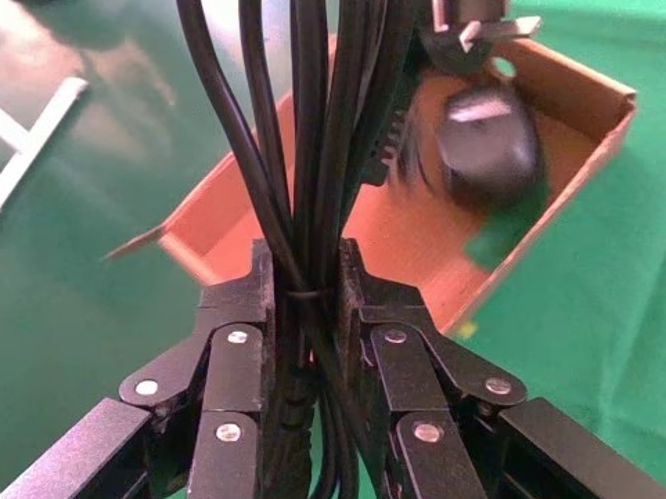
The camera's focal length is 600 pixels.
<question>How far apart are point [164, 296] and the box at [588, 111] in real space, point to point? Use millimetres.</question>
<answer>325 millimetres.</answer>
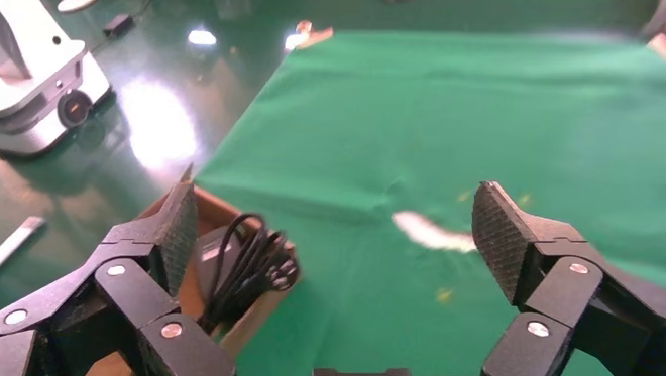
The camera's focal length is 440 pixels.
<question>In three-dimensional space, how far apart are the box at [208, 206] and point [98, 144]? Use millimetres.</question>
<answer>1754 millimetres.</answer>
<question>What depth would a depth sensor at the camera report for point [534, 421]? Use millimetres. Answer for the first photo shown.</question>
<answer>100 millimetres.</answer>
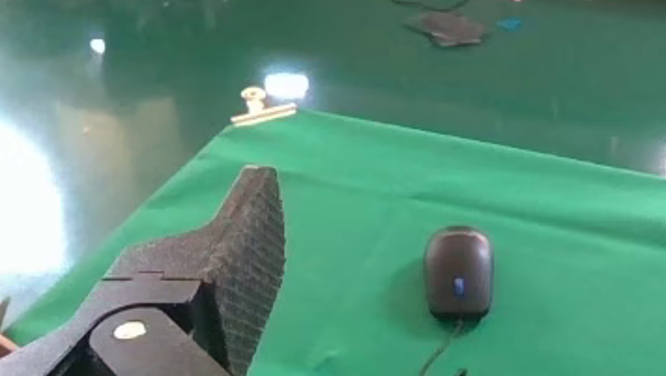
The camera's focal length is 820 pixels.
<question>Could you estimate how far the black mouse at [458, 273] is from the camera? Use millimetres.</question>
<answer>689 millimetres.</answer>
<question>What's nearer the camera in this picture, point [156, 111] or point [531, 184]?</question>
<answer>Point [531, 184].</answer>
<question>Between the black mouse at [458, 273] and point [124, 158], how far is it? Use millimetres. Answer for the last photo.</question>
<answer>1777 millimetres.</answer>
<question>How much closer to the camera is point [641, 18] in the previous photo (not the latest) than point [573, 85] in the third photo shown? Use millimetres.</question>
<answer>538 millimetres.</answer>
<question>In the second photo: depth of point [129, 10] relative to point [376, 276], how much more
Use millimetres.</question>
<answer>2553 millimetres.</answer>
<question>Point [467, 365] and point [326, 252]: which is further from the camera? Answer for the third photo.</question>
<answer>Point [326, 252].</answer>
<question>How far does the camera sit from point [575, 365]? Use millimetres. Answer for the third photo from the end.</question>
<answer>355 millimetres.</answer>
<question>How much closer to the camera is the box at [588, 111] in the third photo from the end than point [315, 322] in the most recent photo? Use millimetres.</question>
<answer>312 millimetres.</answer>
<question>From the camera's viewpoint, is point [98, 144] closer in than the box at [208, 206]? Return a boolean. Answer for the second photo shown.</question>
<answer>False</answer>
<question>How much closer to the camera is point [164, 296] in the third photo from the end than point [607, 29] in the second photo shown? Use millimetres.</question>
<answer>1424 millimetres.</answer>
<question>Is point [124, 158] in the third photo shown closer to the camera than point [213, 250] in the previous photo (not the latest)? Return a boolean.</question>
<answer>False</answer>
